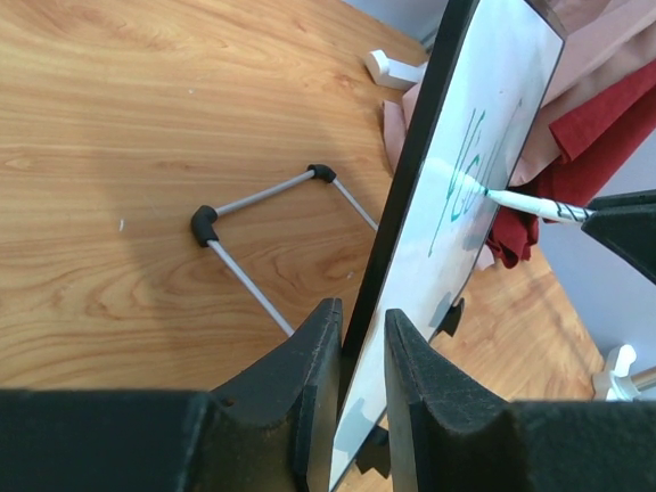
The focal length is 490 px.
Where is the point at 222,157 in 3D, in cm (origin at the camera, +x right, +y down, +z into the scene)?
(-6.6, -5.6, 31.8)

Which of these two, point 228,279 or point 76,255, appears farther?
point 228,279

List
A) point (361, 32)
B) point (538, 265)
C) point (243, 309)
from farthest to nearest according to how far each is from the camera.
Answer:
point (538, 265) > point (361, 32) > point (243, 309)

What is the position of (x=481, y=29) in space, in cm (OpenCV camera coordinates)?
(3.5, -4.9, 11.0)

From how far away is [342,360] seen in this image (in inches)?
5.47

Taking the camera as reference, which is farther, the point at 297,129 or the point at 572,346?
the point at 572,346

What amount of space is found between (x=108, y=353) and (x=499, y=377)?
0.354 metres

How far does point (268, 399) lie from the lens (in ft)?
0.249

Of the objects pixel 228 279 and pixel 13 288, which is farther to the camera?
pixel 228 279

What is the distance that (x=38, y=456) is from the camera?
0.105 ft

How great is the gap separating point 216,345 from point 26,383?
0.272ft

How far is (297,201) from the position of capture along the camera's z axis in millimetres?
352

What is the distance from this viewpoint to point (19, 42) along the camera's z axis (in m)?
0.250

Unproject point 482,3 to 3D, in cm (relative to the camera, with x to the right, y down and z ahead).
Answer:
(3.3, -5.2, 10.3)

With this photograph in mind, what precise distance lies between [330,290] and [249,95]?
0.162 m

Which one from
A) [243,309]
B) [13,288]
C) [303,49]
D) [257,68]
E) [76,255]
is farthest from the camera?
[303,49]

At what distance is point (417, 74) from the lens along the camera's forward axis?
0.627 metres

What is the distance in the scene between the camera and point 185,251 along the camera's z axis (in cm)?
25.9

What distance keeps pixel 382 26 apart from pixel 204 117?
0.492 m

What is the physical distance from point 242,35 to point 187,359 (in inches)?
11.30

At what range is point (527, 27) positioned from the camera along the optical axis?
0.515ft

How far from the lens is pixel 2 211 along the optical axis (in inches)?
8.03

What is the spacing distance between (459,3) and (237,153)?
245 millimetres
